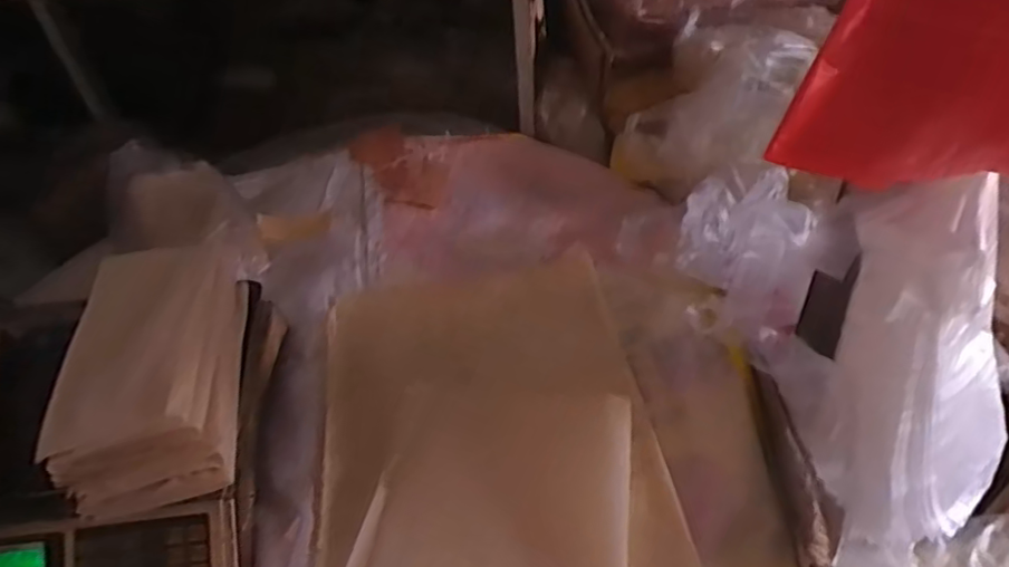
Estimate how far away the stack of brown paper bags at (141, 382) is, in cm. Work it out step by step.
Opposite edges: (141, 251), (141, 512)
Real size ~ 22.5 cm
Size in the image = 512 - 251 = 261 px
Focal length ~ 640 px
Distance from the camera = focal length * real size / size in the image = 640 * 22.5 / 261 = 55.2 cm
